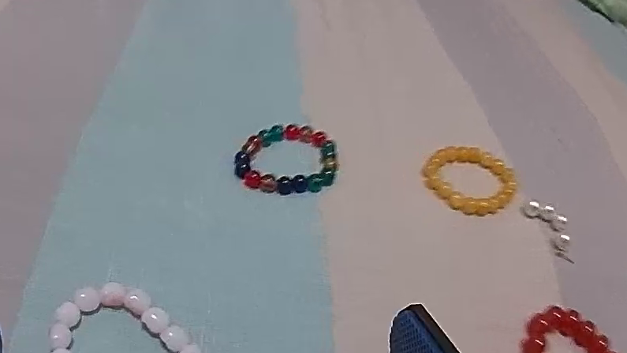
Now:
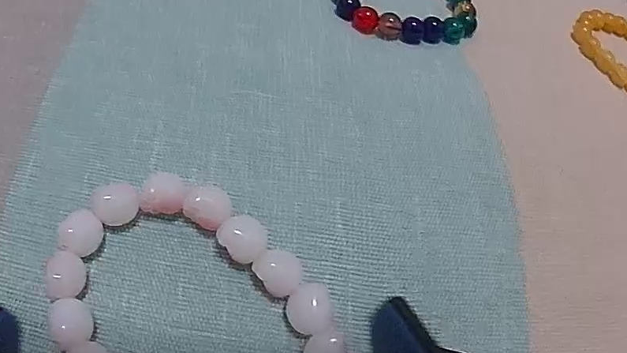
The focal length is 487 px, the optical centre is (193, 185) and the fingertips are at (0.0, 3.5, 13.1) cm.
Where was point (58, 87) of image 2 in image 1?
[53, 225]
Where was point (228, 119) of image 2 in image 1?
[153, 248]
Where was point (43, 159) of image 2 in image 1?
[46, 268]
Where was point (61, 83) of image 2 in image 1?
[55, 222]
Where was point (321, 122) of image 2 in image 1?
[211, 250]
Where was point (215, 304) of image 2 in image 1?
out of view
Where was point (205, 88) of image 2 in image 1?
[141, 228]
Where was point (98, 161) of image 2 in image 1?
[77, 272]
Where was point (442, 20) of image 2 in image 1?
[307, 176]
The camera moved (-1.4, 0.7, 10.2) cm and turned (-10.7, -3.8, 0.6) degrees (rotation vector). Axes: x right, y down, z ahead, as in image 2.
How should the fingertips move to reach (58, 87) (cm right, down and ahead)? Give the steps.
In image 1: (53, 225)
Lens distortion: too large to triangulate
Depth by eye ≈ 15.9 cm
Right of the camera ≈ -4.6 cm
Down from the camera ≈ -3.3 cm
Offset = (right, down, depth) - fingertips = (-4.6, -3.3, 15.9) - (0.0, 3.5, 13.1) = (-4.6, -6.8, 2.8) cm
Would the fingertips close on that exact spot? no
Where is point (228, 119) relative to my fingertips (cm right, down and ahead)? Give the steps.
In image 1: (153, 248)
Lens distortion: small
Without the rotation = (153, 248) rotated by (10.7, 3.8, -0.6) degrees = (186, 157)
Shift in x = 186 - 228 = -42 px
Pixels from centre = 186 - 193 = -7 px
Depth = (focal length × move right - pixels from centre × move ahead) / shift = (487 × (-1.4) - (-7) × 10.2) / (-42) = (-681.8 - (-71.4)) / (-42) = -610.4 / (-42) = 14.5 cm
Right of the camera = (x - centre x) × depth / focal length = (228 - 193) × 14.5 / 487 = 1.0 cm
Down from the camera = (y - centre y) × depth / focal length = (119 - 185) × 14.5 / 487 = -2.0 cm
Offset = (right, down, depth) - fingertips = (1.0, -2.0, 14.5) - (0.0, 3.5, 13.1) = (1.0, -5.5, 1.4) cm
Would the fingertips close on that exact spot? no
